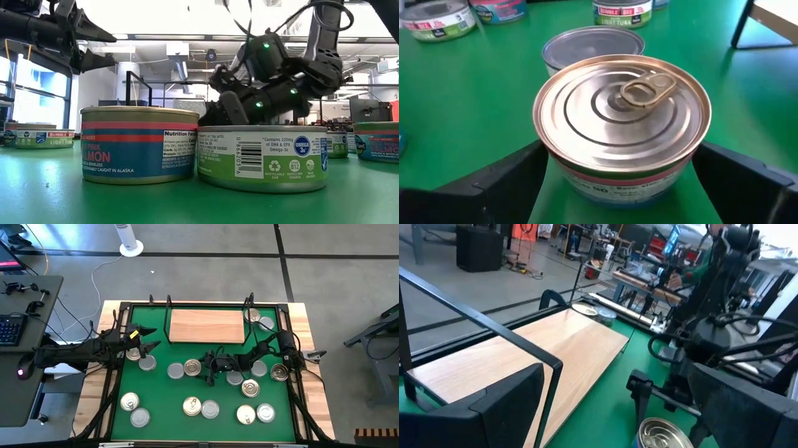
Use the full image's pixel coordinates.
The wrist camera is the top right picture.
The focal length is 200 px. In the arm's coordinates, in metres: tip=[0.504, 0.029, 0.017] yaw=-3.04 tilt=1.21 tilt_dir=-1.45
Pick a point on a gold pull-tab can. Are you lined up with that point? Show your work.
Gold pull-tab can: at (621, 118)
Spot straight below the gripper: (619, 147)
Gap right in the image ≈ 0.001 m
Gap up in the image ≈ -0.004 m
Image right, in the arm's axes = (cos(yaw), sin(yaw)) = (cos(-3.04), sin(-3.04)) = (-0.995, -0.101)
Image up, in the arm's axes = (-sin(yaw), cos(yaw)) = (0.101, -0.995)
Move = gap right × image right + gap up × image up = 0.001 × (-0.995, -0.101) + (-0.004) × (0.101, -0.995) = (-0.001, 0.004) m
Goal = tip + move = (0.504, 0.029) + (-0.001, 0.004) = (0.503, 0.033) m
Length of the move = √((-0.001)² + 0.004²) = 0.004 m
Lined up (within 0.02 m)? 0.004 < 0.02, so yes
